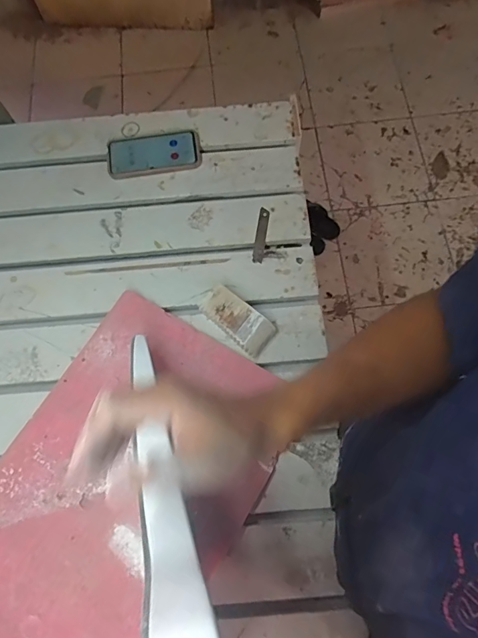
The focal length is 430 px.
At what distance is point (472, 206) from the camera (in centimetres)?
160.3

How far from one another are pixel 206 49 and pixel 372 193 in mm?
1021

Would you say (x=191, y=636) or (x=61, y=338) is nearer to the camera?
(x=191, y=636)

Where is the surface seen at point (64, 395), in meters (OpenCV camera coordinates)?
(-0.260, 0.113, 0.643)

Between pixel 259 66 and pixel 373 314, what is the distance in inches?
44.60

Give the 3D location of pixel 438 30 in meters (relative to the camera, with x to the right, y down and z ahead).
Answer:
(0.846, -1.219, 1.826)

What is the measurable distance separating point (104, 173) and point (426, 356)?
2.085ft

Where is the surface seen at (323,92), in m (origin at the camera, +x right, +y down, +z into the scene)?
(0.351, -0.940, 1.789)

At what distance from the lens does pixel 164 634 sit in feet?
0.75

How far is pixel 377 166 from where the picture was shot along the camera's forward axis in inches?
66.56

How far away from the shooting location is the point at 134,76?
1813 mm

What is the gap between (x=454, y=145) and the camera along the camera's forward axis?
1707 millimetres

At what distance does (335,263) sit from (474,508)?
1326mm

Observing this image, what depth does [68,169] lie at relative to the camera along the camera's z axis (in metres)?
0.78

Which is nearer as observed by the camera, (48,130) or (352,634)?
(352,634)

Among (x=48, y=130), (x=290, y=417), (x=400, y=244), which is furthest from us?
(x=400, y=244)

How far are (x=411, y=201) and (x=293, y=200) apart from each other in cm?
106.8

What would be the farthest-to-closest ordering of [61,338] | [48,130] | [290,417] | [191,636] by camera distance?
1. [48,130]
2. [61,338]
3. [290,417]
4. [191,636]

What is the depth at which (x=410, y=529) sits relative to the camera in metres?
0.36

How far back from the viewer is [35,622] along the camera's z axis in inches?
21.55

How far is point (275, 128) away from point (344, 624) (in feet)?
2.56

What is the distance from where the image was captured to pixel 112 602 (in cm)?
55.2

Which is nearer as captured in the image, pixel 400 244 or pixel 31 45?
pixel 400 244
